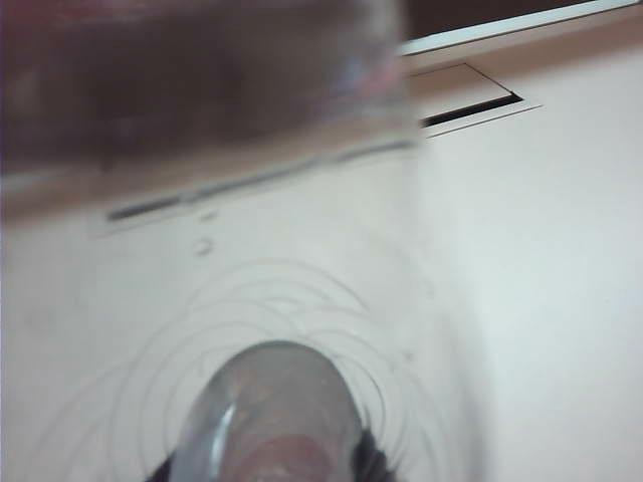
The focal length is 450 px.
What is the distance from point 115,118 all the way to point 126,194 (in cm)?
10.0

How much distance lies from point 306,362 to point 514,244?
0.154m

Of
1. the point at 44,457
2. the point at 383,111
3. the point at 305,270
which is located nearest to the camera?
the point at 44,457

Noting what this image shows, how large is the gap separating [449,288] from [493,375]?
0.189ft

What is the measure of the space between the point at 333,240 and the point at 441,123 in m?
0.176

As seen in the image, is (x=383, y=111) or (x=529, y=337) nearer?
(x=529, y=337)

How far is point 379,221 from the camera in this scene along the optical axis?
1.034 feet

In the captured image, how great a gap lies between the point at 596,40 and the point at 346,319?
1.555 feet

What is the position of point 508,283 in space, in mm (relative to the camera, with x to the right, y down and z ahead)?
(106, 25, 271)

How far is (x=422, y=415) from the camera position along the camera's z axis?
0.215 m

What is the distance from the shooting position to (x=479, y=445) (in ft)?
0.670

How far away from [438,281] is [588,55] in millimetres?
376

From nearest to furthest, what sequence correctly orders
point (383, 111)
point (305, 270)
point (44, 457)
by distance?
point (44, 457) < point (305, 270) < point (383, 111)

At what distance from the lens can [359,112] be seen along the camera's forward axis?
42.6cm

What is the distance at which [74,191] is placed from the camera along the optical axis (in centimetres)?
35.7

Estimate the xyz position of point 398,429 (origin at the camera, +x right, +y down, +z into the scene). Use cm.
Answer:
(3.2, 8.7, 21.3)

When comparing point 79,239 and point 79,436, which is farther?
point 79,239

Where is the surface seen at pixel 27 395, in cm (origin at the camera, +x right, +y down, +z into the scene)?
(-15.4, 7.8, 23.3)

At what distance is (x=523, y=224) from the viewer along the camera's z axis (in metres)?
0.307

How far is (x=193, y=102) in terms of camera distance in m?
0.424

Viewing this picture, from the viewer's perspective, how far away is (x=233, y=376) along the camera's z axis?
0.238 metres

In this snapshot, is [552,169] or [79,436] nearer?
[79,436]

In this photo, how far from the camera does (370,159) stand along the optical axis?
0.370 meters
